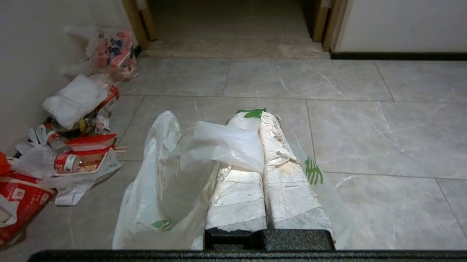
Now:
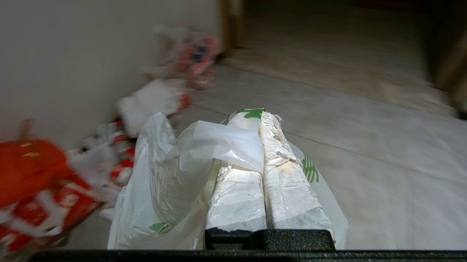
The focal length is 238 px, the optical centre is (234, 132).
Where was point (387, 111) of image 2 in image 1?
[285, 64]
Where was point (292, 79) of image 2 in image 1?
[207, 56]
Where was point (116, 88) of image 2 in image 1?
[37, 91]
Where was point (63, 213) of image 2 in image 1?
[14, 205]
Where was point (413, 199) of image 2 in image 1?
[311, 118]
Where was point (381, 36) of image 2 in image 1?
[272, 11]
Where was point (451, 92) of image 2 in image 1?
[322, 41]
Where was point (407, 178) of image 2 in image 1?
[305, 105]
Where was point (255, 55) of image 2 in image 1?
[171, 43]
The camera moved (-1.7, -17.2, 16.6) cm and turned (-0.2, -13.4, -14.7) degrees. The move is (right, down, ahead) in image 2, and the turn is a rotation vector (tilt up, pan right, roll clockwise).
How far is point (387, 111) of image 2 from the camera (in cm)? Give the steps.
Match in image 1: (285, 64)
Lens distortion: small
Without the rotation = (285, 64) rotated by (0.2, 13.4, 14.7) degrees = (365, 81)
Parallax in y = 81 - 111 = -30 px
Pixels from centre = 81 - 132 = -51 px
Depth = (focal length · move down - pixels from centre · move ahead) / parallax = (238 · (-17.2) - (-51) · 16.6) / (-30) = (-4093.6 - (-846.6)) / (-30) = -3247 / (-30) = 108.2 cm
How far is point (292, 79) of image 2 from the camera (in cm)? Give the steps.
Match in image 1: (207, 56)
Lens distortion: small
Without the rotation = (207, 56) rotated by (0.2, 13.4, 14.7) degrees = (283, 57)
Parallax in y = 57 - 79 = -22 px
Pixels from centre = 57 - 132 = -75 px
Depth = (focal length · move down - pixels from centre · move ahead) / parallax = (238 · (-17.2) - (-75) · 16.6) / (-22) = (-4093.6 - (-1245)) / (-22) = -2848.6 / (-22) = 129.5 cm
